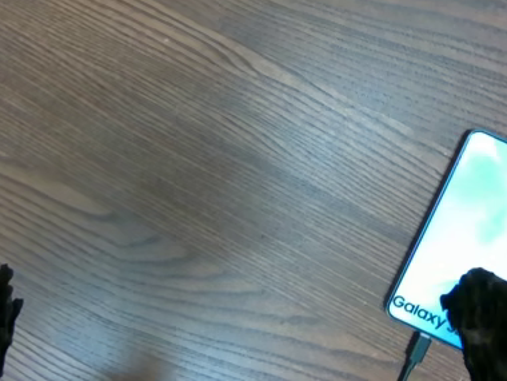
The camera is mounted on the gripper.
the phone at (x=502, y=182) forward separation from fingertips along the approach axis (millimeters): 208
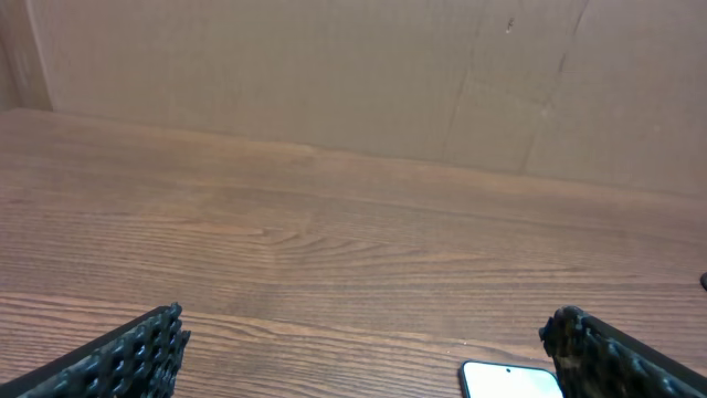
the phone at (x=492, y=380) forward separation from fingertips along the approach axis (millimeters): 112
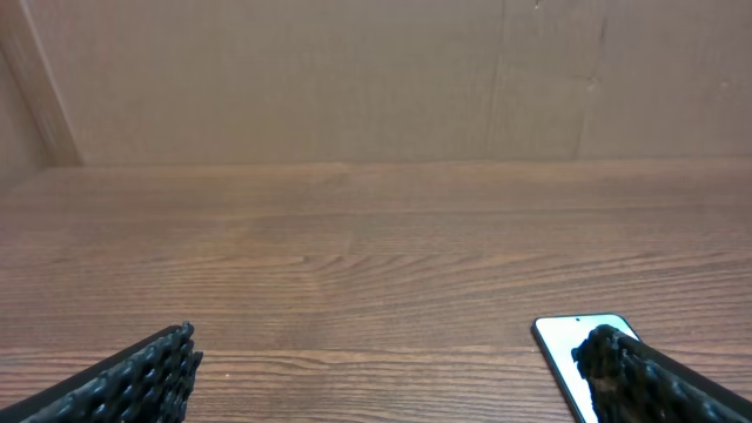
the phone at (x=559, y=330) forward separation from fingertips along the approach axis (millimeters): 161
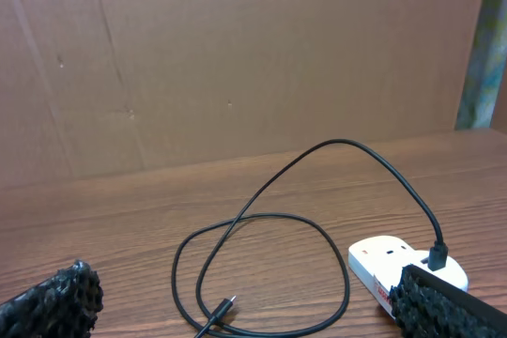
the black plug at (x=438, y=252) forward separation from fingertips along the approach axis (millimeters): 117
